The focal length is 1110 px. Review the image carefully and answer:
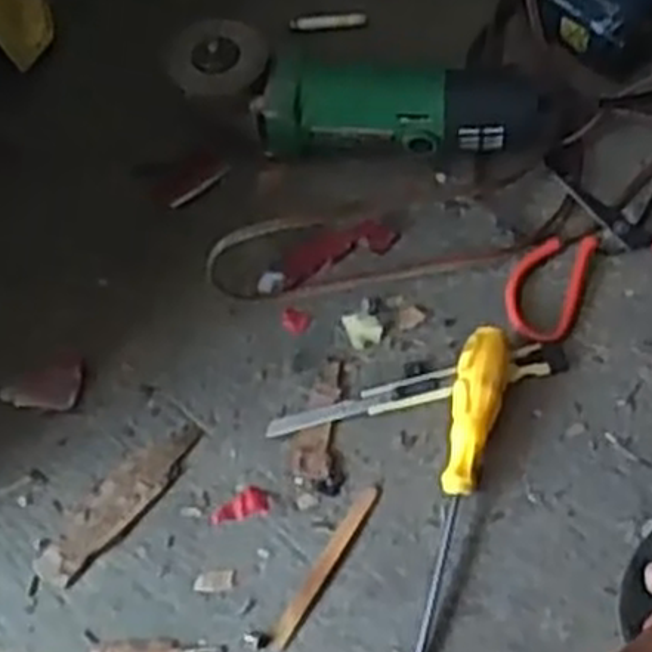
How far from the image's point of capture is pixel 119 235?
0.799 meters

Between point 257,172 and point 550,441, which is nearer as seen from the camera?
point 550,441

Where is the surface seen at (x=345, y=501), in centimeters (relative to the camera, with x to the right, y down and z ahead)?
(1.3, 10.7, 68.8)

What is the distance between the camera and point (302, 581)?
2.179 ft

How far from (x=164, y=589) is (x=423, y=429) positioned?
0.181 meters

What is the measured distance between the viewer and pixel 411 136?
2.577 ft

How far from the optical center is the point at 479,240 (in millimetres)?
789

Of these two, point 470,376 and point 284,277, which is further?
point 284,277

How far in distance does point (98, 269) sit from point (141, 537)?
200 mm

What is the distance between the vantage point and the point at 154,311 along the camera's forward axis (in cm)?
78.2

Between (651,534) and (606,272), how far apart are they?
0.634ft

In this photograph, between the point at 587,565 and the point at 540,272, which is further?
the point at 540,272

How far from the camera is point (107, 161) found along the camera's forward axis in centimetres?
82.0

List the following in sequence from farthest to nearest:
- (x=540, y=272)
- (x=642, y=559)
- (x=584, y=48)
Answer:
(x=584, y=48)
(x=540, y=272)
(x=642, y=559)

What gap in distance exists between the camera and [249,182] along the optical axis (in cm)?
81.6

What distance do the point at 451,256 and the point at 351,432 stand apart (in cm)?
14.6

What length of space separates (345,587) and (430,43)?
0.462m

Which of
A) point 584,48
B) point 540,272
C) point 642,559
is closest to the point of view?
point 642,559

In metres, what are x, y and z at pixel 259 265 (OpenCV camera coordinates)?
(-0.044, -0.042, 0.767)

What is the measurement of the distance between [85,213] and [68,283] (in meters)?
0.053

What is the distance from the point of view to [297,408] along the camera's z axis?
2.370 feet

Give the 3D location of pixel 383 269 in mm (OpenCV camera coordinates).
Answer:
(40, -39, 770)

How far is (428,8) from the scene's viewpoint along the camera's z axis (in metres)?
0.897
